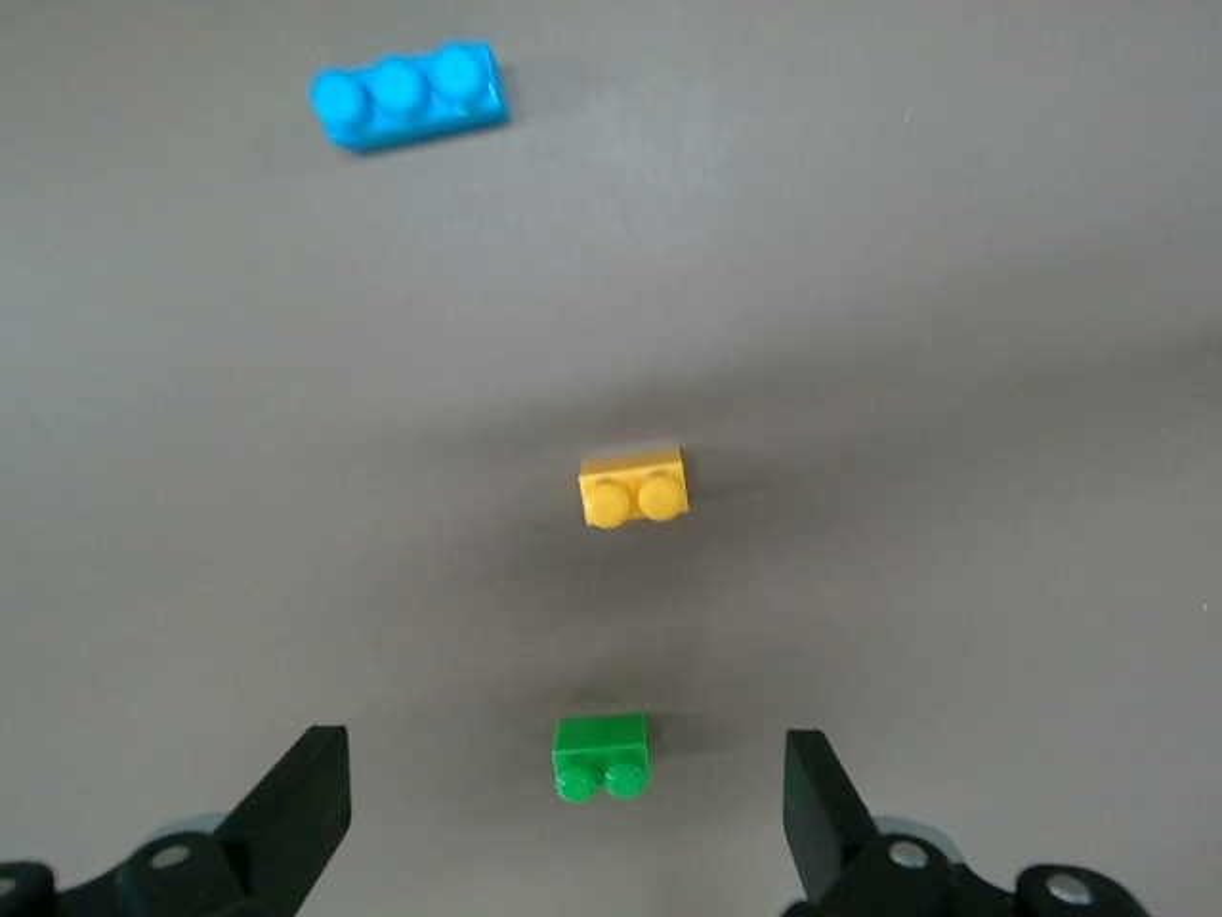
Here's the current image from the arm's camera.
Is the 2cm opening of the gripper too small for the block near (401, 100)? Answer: yes
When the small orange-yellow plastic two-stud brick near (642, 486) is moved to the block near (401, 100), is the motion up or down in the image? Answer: up
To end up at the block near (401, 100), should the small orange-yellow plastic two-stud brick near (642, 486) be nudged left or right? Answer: left
